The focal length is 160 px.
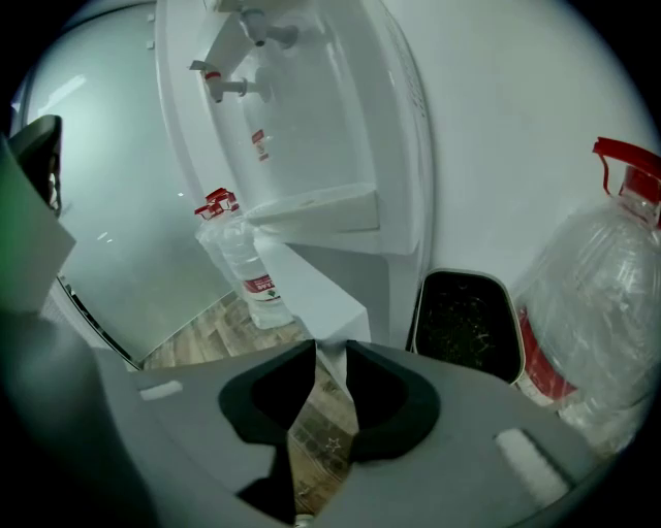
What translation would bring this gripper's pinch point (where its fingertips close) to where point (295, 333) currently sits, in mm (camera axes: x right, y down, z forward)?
(-123, 215, 436)

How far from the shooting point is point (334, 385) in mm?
363

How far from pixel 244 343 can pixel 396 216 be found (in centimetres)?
69.3

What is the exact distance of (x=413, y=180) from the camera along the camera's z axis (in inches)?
3.94

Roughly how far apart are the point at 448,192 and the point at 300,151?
12.20 inches

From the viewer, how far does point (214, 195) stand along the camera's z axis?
1.192 feet

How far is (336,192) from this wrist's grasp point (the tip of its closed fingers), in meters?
0.12

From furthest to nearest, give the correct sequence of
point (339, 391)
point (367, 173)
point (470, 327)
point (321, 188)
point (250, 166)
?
1. point (339, 391)
2. point (470, 327)
3. point (250, 166)
4. point (321, 188)
5. point (367, 173)

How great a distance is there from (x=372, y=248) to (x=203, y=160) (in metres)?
0.99

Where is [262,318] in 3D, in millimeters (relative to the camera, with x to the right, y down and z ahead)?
(-268, 223, 567)

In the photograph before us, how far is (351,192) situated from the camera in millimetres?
128

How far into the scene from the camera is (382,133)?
8.6 centimetres

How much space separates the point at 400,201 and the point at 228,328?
0.82 metres

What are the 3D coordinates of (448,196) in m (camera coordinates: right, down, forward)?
(0.255, -0.142, 0.275)

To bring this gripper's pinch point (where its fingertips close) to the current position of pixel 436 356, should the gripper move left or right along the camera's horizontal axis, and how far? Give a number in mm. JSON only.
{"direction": "right", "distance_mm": 217}

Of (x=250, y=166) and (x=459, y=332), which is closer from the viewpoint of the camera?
(x=250, y=166)

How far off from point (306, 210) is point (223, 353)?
0.71 metres

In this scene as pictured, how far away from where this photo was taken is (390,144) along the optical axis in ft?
0.29

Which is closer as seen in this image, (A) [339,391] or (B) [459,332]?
(B) [459,332]

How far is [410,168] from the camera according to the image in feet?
0.30

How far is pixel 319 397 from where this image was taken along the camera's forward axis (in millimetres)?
343

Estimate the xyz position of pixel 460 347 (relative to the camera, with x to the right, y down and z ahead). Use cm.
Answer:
(26.5, 17.5, 24.1)

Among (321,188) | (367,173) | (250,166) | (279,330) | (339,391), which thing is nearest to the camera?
(367,173)

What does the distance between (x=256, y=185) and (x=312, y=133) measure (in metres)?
0.14

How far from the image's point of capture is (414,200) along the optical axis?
0.11 m

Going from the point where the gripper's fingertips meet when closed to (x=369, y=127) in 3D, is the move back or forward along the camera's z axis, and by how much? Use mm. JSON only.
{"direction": "back", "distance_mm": 18}

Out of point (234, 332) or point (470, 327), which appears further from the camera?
point (234, 332)
